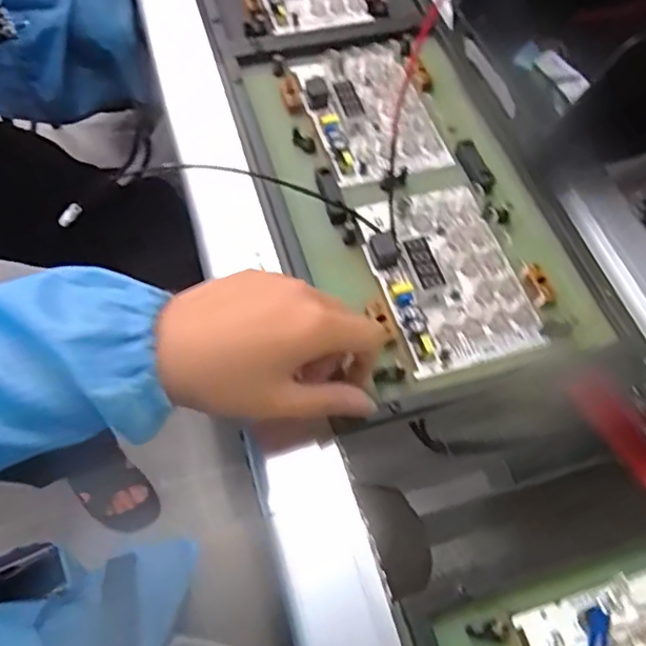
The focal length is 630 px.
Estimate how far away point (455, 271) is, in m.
0.399
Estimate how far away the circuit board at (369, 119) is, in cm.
48.3
